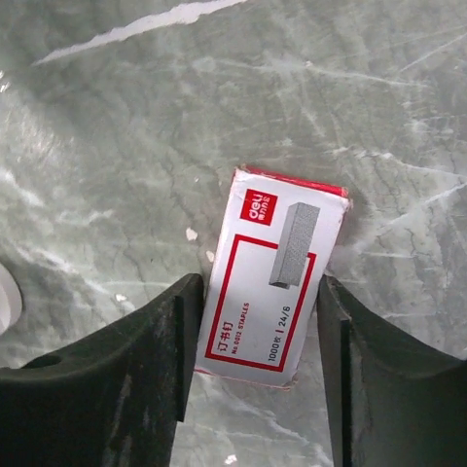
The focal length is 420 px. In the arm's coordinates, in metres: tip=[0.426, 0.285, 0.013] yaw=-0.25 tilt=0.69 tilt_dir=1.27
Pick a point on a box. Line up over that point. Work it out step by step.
Box: pixel (284, 209)
Going straight down, the gripper lands at: (259, 284)
Error right in the image ≈ 0.008 m
Error up in the image ≈ 0.028 m
Image right, in the arm's axes = (cos(yaw), sin(yaw)) = (cos(-0.25), sin(-0.25)) = (0.969, -0.247)
Image up, in the arm's axes = (-sin(yaw), cos(yaw)) = (0.247, 0.969)
Move = error right × image right + error up × image up = 0.008 × (0.969, -0.247) + 0.028 × (0.247, 0.969) = (0.015, 0.025) m
New position = tip + move = (0.426, 0.285) + (0.015, 0.025) = (0.441, 0.310) m
Distance to move = √(0.015² + 0.025²) = 0.029 m
Lined up before the move (within 0.02 m)? 0.029 ≥ 0.02, so no
